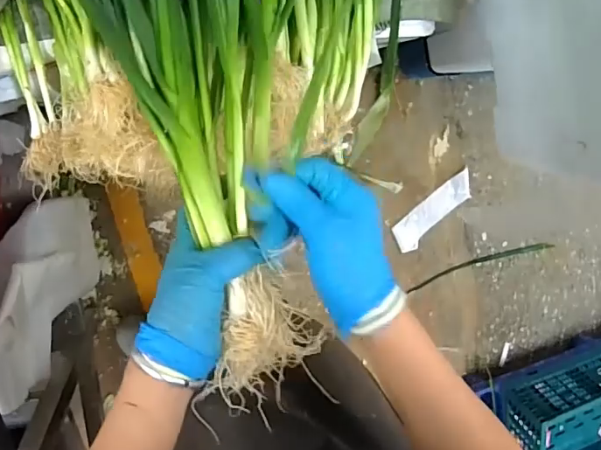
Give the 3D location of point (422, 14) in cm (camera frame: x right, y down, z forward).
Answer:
(15.9, -27.0, 63.8)

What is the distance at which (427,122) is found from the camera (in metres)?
1.367

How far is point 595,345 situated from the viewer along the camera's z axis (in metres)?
1.492

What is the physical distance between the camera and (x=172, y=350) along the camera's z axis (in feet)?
1.233

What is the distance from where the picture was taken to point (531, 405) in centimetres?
129.6

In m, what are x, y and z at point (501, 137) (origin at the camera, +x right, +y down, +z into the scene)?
(0.284, -0.128, 0.716)

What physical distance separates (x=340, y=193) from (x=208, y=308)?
127mm

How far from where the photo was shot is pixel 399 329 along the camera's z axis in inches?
15.45

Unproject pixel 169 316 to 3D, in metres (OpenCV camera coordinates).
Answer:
(-0.095, 0.066, 0.380)

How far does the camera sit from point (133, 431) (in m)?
0.352

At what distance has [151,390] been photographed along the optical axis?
0.369 metres

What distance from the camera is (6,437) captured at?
0.513 m

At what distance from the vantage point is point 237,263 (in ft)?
1.303
